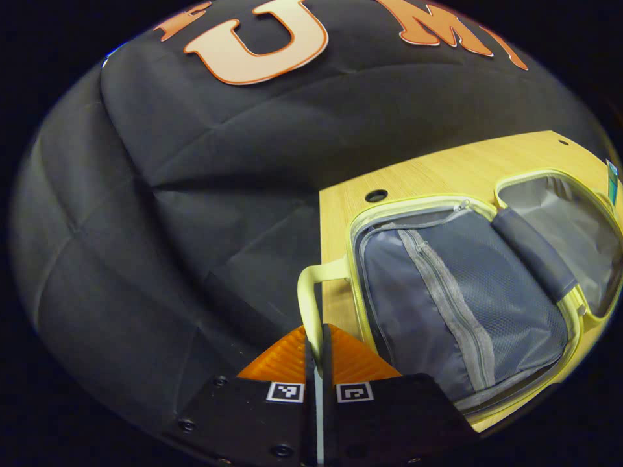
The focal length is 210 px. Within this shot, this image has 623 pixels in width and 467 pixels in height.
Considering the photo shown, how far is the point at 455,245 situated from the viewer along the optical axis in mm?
224

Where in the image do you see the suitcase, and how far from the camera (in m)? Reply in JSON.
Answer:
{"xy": [474, 285], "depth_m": 0.172}

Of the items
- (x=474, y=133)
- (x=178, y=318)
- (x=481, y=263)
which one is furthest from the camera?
(x=474, y=133)

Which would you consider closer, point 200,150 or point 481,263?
point 481,263

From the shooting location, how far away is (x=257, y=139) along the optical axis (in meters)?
0.466

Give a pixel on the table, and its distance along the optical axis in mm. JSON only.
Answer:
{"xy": [422, 172], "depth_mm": 490}

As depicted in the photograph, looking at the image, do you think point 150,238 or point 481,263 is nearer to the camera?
point 481,263

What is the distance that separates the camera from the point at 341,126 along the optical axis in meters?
0.454

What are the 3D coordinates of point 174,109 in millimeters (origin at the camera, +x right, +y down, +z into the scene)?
(-361, -370, 355)

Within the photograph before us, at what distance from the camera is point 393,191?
473mm

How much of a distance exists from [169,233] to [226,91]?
0.440m

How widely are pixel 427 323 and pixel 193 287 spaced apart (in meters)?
0.526

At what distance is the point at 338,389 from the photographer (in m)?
0.059

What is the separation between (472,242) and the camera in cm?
21.4

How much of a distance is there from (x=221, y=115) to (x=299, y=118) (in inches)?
7.69

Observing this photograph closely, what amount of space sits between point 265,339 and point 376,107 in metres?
0.832

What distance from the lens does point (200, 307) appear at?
45.4 cm

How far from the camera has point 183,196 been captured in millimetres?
509

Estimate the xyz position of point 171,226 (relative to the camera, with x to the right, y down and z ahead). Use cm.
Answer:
(-38.6, -2.6, 48.0)
